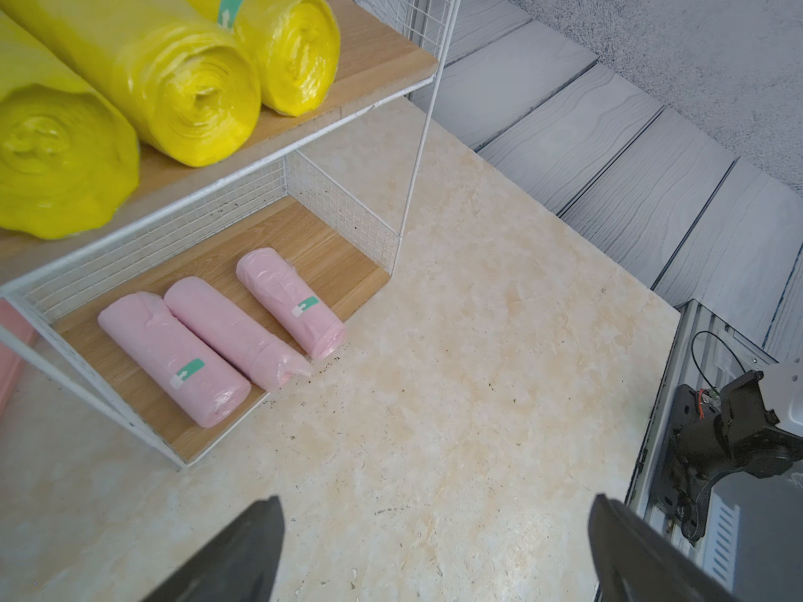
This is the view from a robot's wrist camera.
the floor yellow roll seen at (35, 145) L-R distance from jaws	left 126 mm
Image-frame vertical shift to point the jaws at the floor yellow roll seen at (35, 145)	up
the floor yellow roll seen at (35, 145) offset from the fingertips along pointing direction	58 mm
